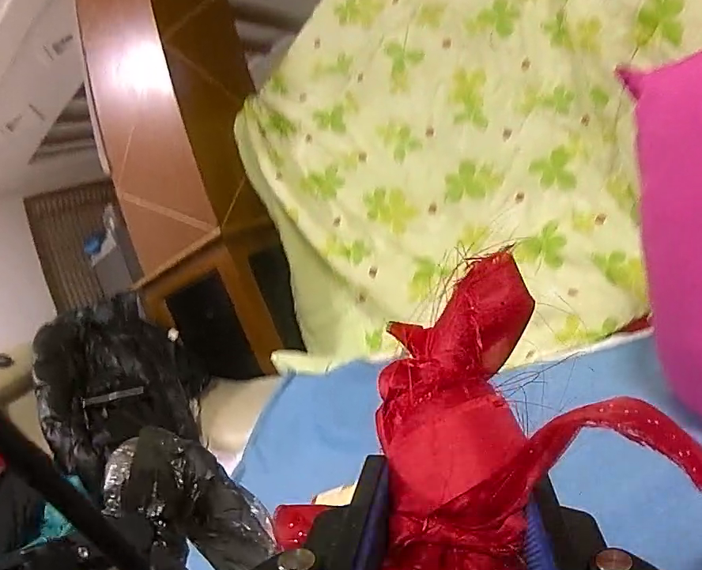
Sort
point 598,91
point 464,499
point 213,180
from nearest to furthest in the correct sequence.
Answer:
1. point 464,499
2. point 598,91
3. point 213,180

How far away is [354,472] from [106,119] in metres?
1.311

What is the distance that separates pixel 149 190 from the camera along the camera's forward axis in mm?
1312

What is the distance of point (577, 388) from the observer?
0.598 metres

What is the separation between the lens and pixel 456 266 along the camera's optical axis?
3.359 feet

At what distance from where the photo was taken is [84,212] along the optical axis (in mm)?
4601

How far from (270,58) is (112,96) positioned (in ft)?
9.618

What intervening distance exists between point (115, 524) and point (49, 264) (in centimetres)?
503.5

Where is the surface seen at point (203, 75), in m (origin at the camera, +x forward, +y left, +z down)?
(1.290, 0.452, -0.612)

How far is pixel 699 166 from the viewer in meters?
0.303

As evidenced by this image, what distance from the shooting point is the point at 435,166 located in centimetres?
107.4

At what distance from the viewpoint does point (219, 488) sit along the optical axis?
0.809 ft

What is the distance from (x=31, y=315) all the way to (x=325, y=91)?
4.279 meters

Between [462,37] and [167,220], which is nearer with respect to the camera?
[462,37]

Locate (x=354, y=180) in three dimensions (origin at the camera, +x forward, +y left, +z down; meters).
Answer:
(1.170, -0.003, -0.254)

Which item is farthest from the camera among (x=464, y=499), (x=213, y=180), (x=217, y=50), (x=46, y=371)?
(x=217, y=50)

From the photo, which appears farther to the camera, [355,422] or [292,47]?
[292,47]

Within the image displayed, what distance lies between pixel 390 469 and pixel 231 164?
1.307 meters

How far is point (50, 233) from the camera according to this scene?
14.146 ft

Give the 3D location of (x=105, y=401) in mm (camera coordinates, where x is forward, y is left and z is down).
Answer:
(945, 547, 231)

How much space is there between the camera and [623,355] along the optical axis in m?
0.641

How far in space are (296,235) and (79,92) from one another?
336.5 cm
